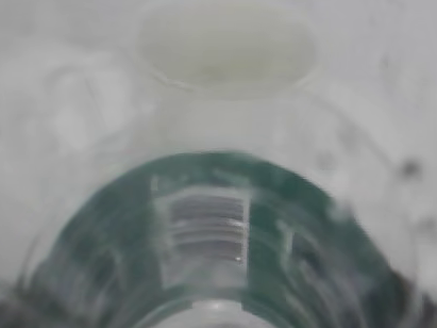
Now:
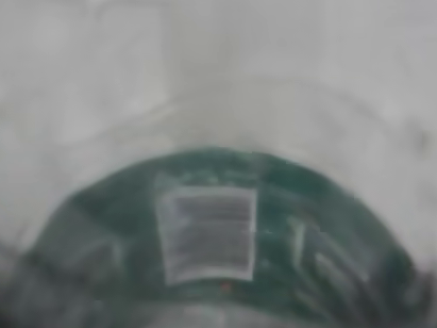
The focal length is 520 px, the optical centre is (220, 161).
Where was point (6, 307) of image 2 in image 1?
on the gripper
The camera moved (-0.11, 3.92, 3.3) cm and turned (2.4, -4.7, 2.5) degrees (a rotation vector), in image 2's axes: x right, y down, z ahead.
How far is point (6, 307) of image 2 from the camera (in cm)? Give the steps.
In image 1: it moves with the camera, so can't triangulate
Depth: about 8.7 cm
